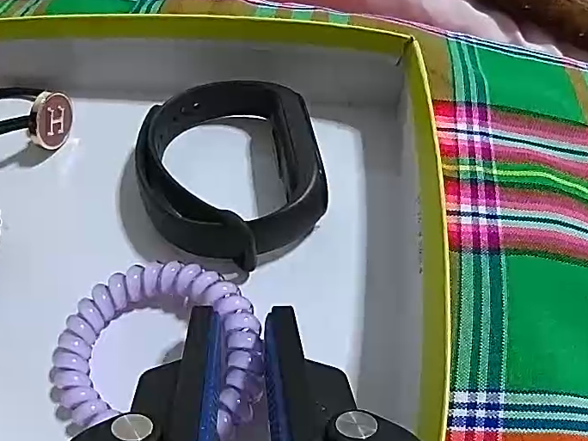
**Question:** After a quarter turn clockwise of the image, which of the black wristband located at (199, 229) or the round charm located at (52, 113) lies closer to the right edge?
[A] the round charm [B] the black wristband
**Answer:** [A] the round charm

**Question:** Suppose a hand passes sideways just in front of the lens, blocking the black wristband earlier than the round charm. From which side, left or right, did it enter?
[A] left [B] right
**Answer:** [B] right

**Question:** Which side of the round charm, right or left in the camera view, faces away from the lilac coil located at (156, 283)?
[A] left [B] right
**Answer:** [A] left

**Question:** If the image were mistakenly rotated 180 degrees, which side of centre would the lilac coil land on, right or left?
[A] left [B] right
**Answer:** [B] right

